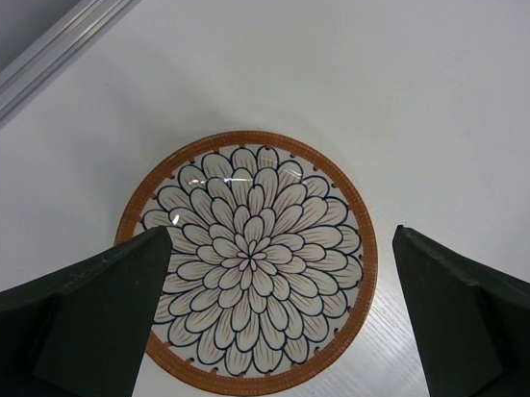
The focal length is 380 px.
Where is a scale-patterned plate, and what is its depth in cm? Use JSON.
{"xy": [268, 289], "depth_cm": 31.6}
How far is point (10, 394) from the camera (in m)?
0.07
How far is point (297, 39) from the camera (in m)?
0.35
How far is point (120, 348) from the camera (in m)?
0.11
